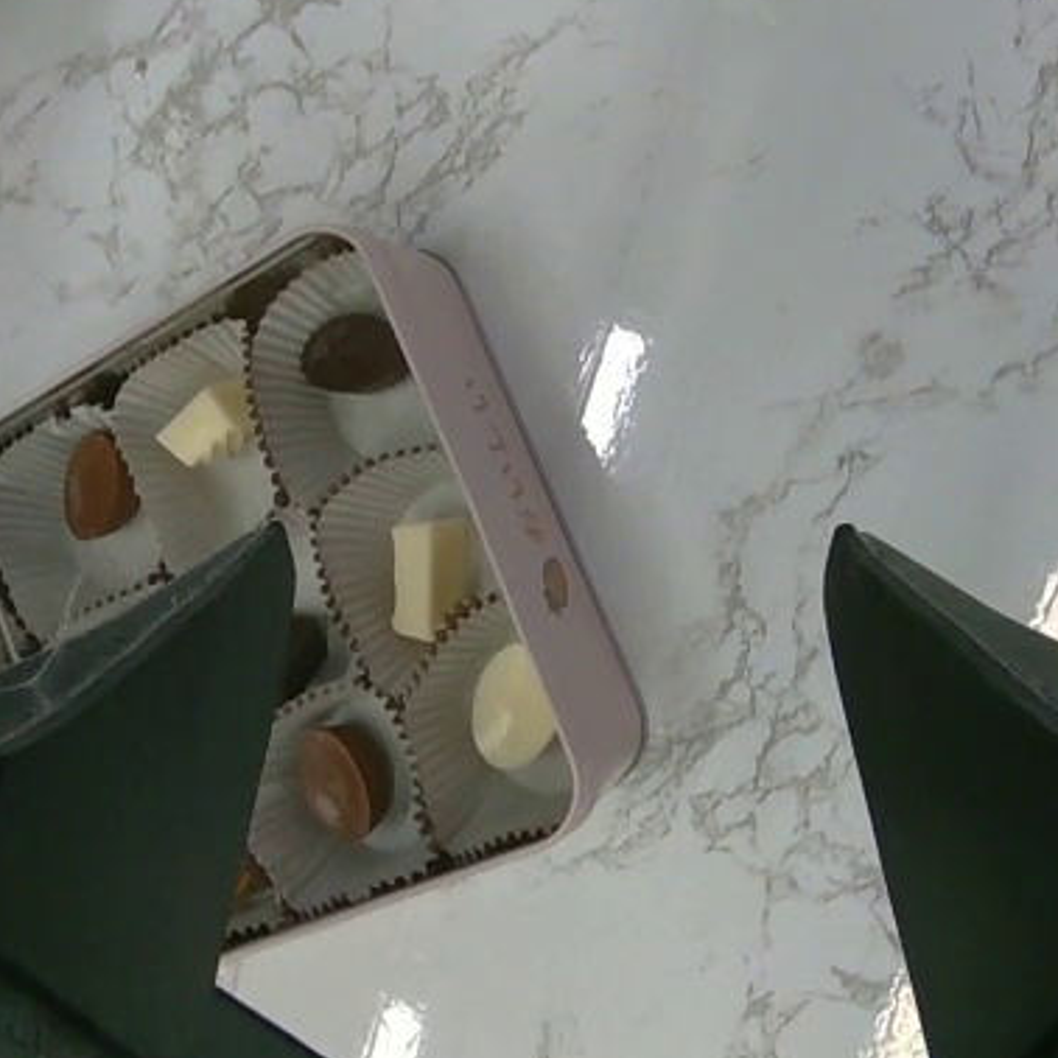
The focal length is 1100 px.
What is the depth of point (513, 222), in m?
0.346
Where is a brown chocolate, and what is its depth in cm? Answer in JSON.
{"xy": [354, 356], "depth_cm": 34.0}
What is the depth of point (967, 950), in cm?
9.9
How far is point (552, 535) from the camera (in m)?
0.326
